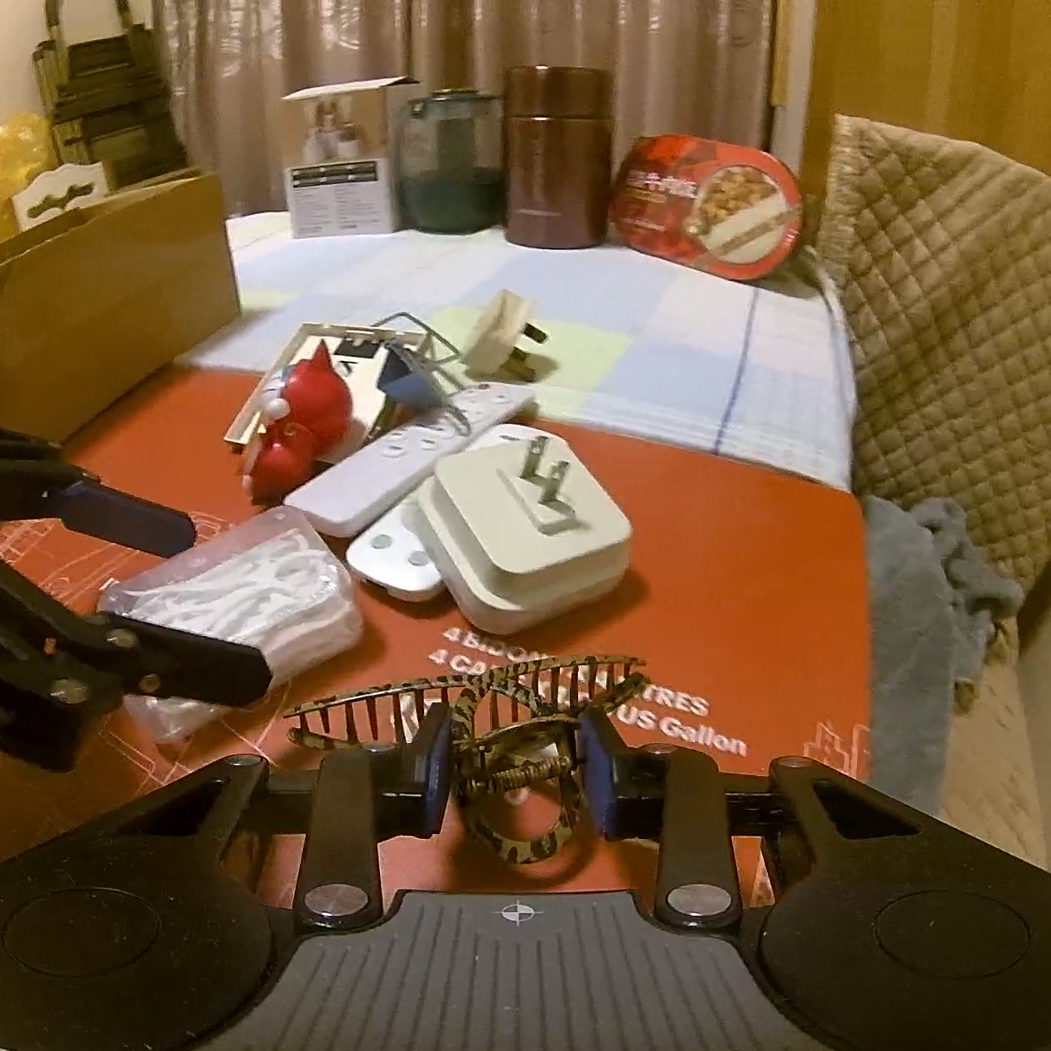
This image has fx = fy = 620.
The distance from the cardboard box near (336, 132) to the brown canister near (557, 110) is 25.3 centimetres.
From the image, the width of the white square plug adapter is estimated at 6.5 centimetres.
